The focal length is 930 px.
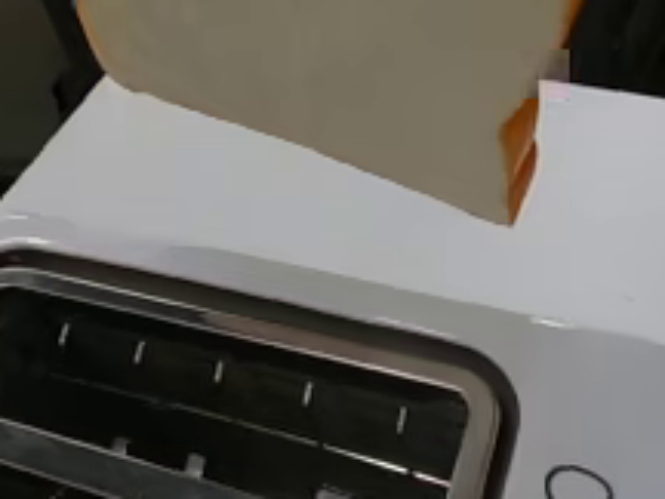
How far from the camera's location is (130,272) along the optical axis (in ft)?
0.846

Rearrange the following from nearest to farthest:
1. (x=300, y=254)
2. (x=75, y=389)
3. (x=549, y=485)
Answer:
(x=549, y=485)
(x=75, y=389)
(x=300, y=254)

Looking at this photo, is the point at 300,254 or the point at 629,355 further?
the point at 300,254

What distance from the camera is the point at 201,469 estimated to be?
23.2cm

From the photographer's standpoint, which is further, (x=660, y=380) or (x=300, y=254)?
(x=300, y=254)

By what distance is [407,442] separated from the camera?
0.738ft

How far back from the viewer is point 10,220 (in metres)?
0.277

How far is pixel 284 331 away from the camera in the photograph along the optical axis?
0.775ft

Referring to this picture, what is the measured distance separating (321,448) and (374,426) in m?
0.014

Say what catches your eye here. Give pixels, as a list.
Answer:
- slice [352,23]

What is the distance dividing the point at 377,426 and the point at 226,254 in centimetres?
6.6

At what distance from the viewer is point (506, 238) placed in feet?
1.719

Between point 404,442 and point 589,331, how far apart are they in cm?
5.0

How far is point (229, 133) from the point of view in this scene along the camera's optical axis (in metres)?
0.609

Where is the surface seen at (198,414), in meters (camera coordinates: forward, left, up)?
(0.239, 0.034, -0.042)

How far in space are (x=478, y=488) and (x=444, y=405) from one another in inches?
0.90

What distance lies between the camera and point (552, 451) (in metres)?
0.203

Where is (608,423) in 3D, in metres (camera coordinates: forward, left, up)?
(0.205, -0.058, -0.037)
